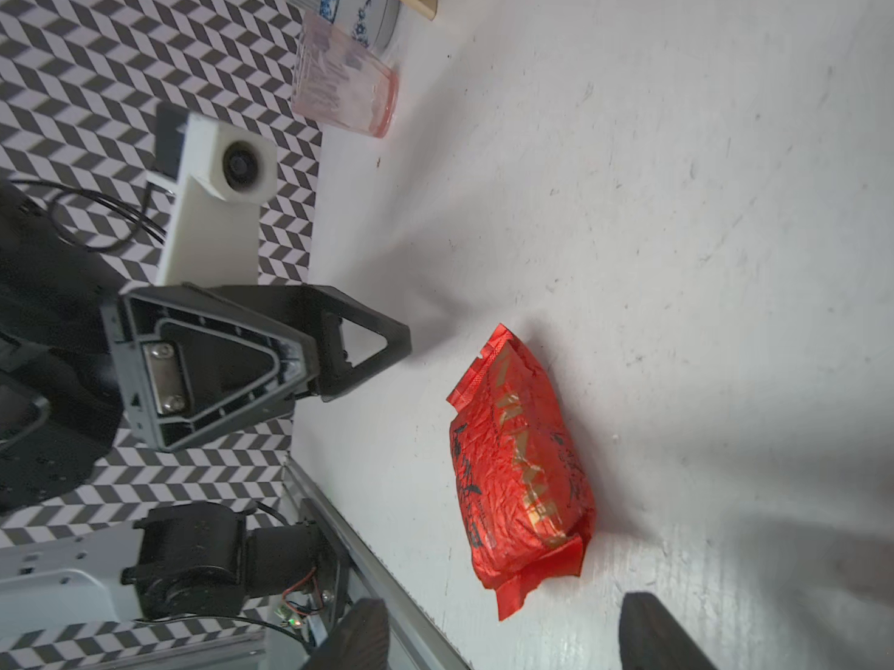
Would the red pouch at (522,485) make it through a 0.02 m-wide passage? No.
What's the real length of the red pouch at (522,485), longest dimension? ~0.078 m.
